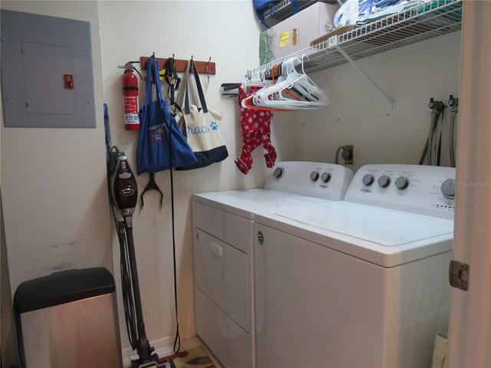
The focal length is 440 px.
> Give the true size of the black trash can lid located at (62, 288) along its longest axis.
I'd guess 0.43 m.
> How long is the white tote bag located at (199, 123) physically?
Around 0.55 m, longest side.
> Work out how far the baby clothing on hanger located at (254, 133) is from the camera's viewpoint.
Estimated at 2.49 m.
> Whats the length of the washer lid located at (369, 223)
About 0.65 m, I think.
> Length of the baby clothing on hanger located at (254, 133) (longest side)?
About 0.49 m, I think.
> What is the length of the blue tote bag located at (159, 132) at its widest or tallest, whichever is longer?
Roughly 0.56 m.
